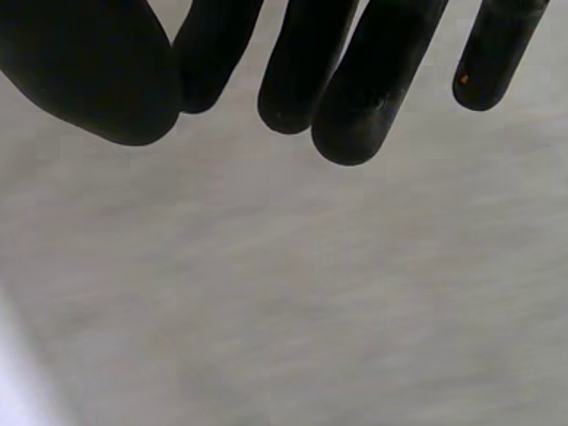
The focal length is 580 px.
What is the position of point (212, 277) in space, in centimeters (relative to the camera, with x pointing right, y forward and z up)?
(-7.5, 60.2, -6.7)

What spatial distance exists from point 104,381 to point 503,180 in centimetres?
46.0

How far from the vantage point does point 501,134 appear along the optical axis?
1.957 feet

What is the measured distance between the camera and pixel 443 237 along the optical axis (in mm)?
593

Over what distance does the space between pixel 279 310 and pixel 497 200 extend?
0.814 feet

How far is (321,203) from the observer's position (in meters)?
0.601

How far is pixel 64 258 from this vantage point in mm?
612

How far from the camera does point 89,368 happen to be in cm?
60.3

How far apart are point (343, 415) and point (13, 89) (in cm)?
49.9

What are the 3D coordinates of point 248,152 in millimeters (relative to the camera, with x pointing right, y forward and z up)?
(-38, 609, 65)

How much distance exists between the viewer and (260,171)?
0.607 meters

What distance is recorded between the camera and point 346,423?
0.586 meters

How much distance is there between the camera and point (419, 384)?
584 millimetres

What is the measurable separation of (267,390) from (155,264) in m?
0.173

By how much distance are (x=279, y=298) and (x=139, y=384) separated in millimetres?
170

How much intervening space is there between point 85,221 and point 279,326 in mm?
235

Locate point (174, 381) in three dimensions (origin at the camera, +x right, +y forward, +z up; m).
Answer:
(-0.113, 0.597, -0.172)

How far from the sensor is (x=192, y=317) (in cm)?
60.1
